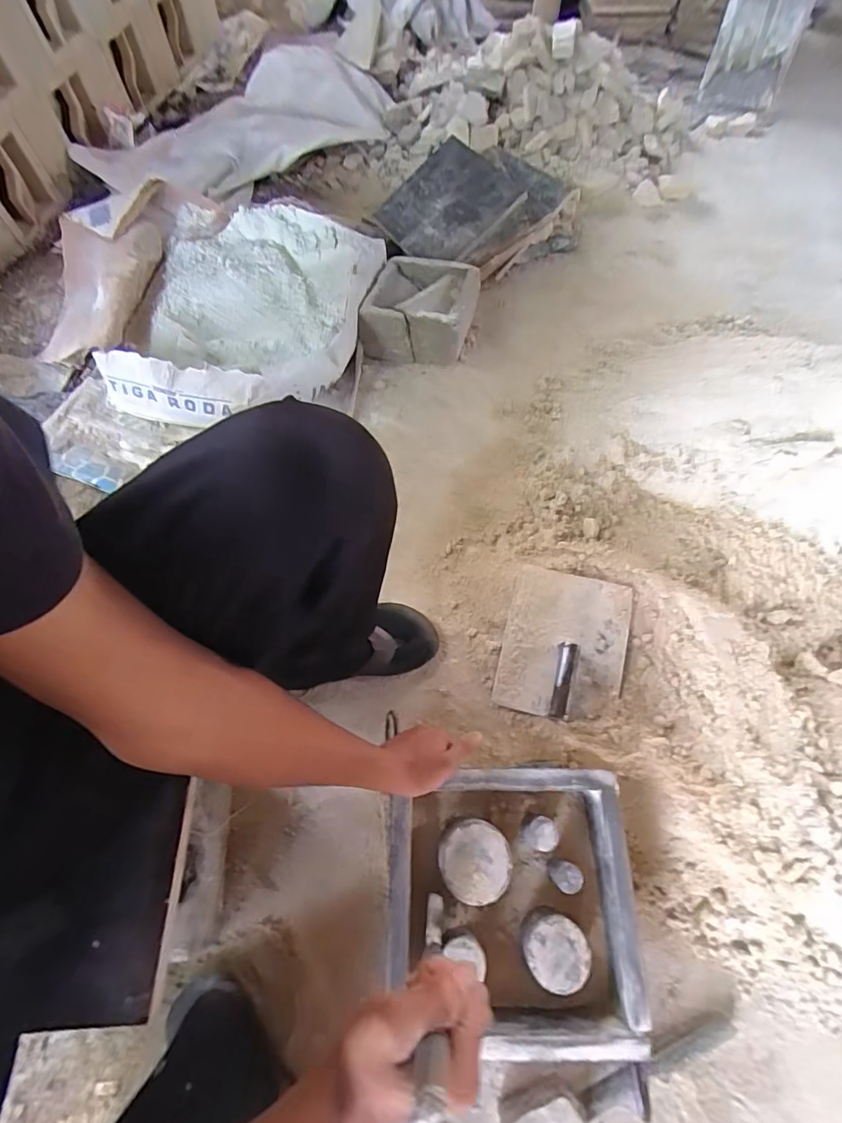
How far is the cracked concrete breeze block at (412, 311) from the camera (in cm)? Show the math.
Edge pixels: (359, 309), (476, 309)
Physical size ≈ 23.8 cm
Size in the image = 476 − 359 = 117 px
Focal length ≈ 480 px
Distance from the camera = focal length × physical size ÷ size in the image = 480 × 23.8 ÷ 117 = 97.6 cm
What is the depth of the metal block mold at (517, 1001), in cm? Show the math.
Edge pixels: (519, 768), (519, 1064)
Physical size ≈ 31.0 cm
Size in the image = 1064 − 768 = 296 px
Distance from the camera = focal length × physical size ÷ size in the image = 480 × 31.0 ÷ 296 = 50.3 cm
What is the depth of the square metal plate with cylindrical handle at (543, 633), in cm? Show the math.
Edge pixels: (574, 574), (545, 717)
Physical size ≈ 20.7 cm
Size in the image = √((574 − 545)² + (717 − 574)²) = 146 px
Distance from the camera = focal length × physical size ÷ size in the image = 480 × 20.7 ÷ 146 = 68.1 cm
